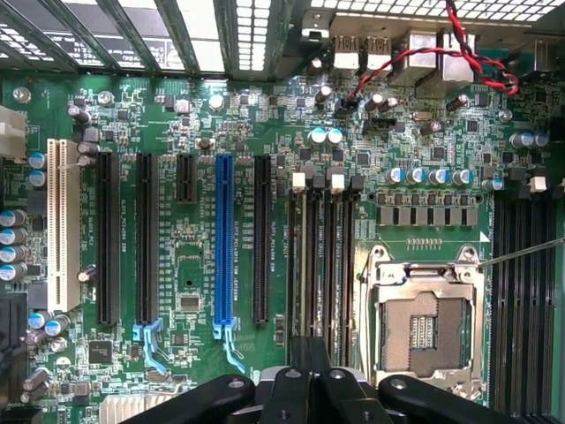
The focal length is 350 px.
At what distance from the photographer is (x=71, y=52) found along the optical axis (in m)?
0.188

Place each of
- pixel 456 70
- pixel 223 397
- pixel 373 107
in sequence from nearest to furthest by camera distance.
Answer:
pixel 223 397
pixel 456 70
pixel 373 107

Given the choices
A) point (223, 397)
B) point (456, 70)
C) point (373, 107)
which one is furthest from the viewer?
point (373, 107)

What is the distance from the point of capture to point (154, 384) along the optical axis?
19.2 cm

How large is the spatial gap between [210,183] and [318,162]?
6.2 centimetres

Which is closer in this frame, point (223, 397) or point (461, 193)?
point (223, 397)

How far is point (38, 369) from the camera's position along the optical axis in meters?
0.185

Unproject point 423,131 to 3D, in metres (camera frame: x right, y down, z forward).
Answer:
(0.082, -0.049, 0.201)

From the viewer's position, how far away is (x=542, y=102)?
21.2 centimetres

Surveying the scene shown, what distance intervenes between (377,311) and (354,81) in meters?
0.134

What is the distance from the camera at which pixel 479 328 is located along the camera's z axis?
209mm

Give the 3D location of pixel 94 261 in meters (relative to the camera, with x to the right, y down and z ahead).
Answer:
(-0.102, 0.024, 0.188)

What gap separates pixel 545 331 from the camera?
0.212m

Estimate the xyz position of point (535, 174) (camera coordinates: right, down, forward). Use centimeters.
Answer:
(15.3, -2.5, 20.7)

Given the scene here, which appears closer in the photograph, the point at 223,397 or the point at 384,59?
the point at 223,397

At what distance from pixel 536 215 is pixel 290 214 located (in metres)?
0.150

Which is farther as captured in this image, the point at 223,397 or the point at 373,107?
the point at 373,107

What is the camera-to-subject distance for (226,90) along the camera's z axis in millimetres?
193

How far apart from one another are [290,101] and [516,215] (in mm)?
152

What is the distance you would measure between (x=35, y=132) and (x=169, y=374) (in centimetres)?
15.0

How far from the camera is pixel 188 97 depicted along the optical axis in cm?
19.1

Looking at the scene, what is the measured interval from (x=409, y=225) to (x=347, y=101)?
0.081 metres

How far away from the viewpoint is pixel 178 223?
0.631 feet
